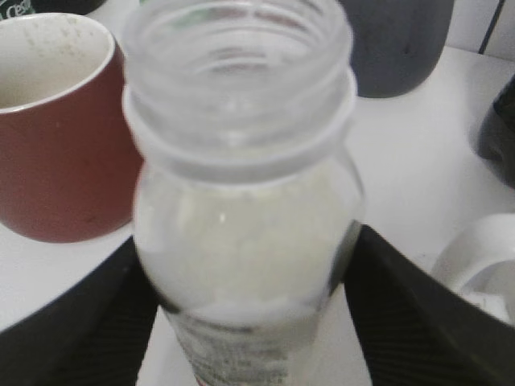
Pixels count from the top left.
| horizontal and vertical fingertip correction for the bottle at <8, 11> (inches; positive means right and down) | (-6.0, -2.6) |
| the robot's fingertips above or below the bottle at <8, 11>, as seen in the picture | below |
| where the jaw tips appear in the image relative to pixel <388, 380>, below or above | above |
